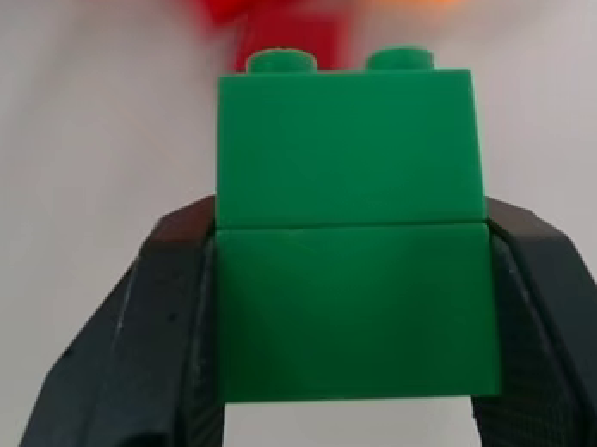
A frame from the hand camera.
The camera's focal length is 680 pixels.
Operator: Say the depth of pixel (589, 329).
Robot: approx. 6.5 cm
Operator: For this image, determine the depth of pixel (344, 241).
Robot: approx. 8.1 cm
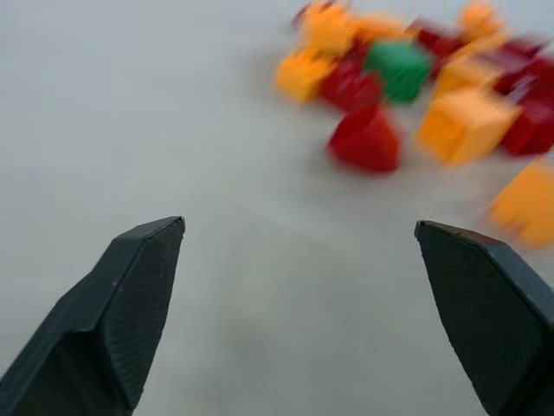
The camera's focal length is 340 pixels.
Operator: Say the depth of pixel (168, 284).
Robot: approx. 8.8 cm
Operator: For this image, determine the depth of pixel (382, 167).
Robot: approx. 18.8 cm
